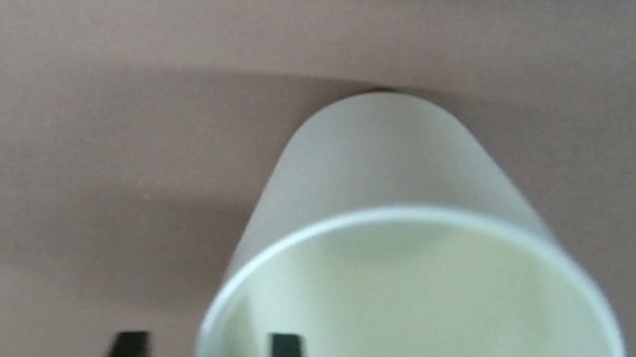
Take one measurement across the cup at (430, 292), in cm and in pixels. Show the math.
Real size ≈ 6.3 cm
Opposite edges: (216, 294), (600, 292)
Apparent size = √((600 - 216)² + (294 - 292)²) = 384 px
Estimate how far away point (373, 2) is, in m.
0.194
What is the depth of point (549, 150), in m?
0.207
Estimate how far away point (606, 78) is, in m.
0.200
